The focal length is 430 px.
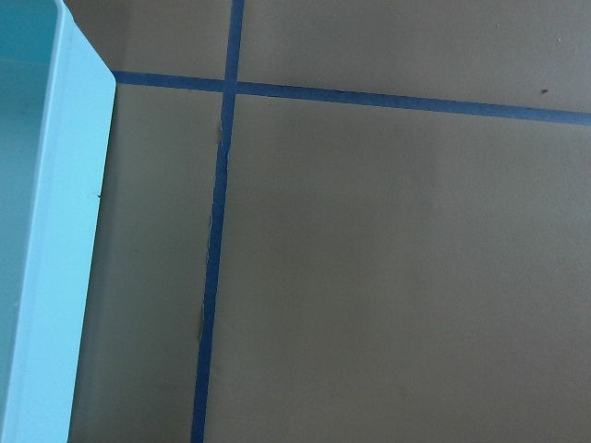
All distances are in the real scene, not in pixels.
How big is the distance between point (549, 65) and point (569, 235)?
14.3cm

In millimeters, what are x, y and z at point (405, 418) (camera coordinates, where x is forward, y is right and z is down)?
(342, 87, 159)

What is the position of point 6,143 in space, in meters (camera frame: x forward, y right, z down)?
(0.341, -0.232, -0.061)

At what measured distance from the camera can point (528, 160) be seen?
354 mm

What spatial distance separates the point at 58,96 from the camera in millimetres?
249

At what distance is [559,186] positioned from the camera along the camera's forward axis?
35.3cm

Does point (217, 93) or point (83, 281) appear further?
point (217, 93)

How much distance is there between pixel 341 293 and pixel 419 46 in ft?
0.70

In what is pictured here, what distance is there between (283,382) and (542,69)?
1.104 ft

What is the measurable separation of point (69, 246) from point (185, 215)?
0.285 feet

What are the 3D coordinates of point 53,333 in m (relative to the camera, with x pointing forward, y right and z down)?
(0.281, -0.161, 0.075)

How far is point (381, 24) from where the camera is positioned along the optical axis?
35.6 centimetres

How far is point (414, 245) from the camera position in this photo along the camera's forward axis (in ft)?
1.14

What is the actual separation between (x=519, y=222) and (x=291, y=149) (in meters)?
0.20

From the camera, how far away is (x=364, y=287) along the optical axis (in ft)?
1.14

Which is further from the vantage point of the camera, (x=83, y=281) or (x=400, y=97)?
(x=400, y=97)

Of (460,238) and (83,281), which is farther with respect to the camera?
(460,238)

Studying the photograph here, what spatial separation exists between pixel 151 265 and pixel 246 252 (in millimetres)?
76

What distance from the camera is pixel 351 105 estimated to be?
1.155ft

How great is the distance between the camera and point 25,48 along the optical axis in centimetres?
32.0

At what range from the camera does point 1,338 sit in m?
0.33
